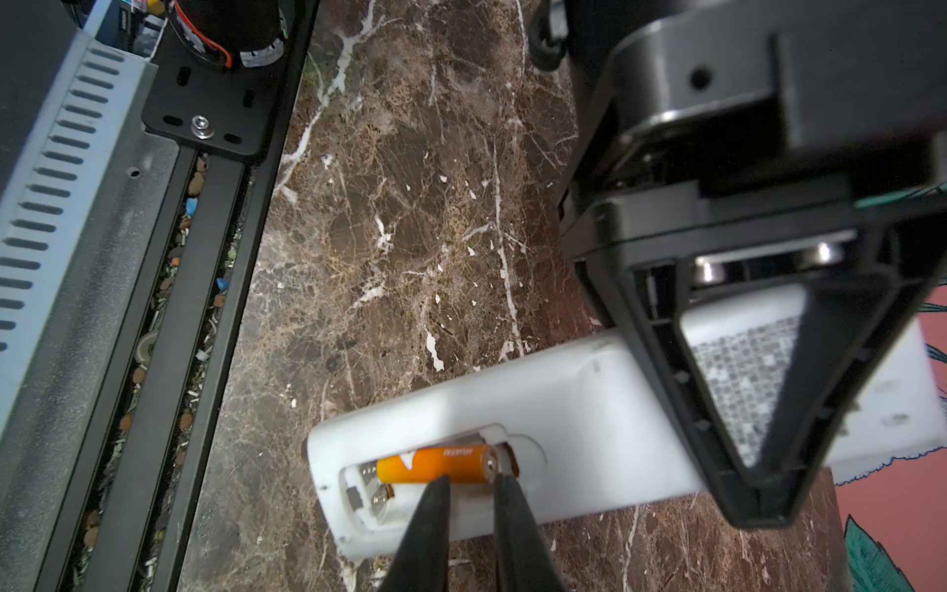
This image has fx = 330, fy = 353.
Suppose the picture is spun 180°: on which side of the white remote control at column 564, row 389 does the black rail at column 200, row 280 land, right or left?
right

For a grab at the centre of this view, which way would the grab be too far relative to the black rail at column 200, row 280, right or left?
right

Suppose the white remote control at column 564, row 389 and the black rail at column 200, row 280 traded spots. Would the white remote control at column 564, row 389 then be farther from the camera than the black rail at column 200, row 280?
yes

